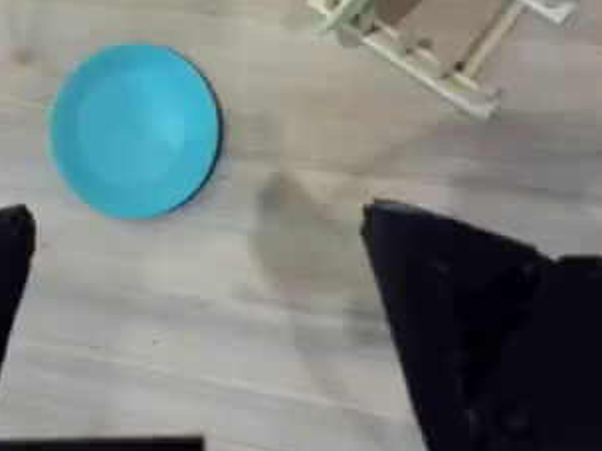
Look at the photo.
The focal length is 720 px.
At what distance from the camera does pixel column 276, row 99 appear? From where the picture was taken, pixel column 276, row 99 is about 45.7 cm away.
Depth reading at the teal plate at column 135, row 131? The camera sees the teal plate at column 135, row 131 at a depth of 46.2 cm.
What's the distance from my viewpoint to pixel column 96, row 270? The z-distance from the camera to pixel column 96, row 270 is 47.7 cm.
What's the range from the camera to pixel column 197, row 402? Pixel column 197, row 402 has a depth from the camera of 47.9 cm.
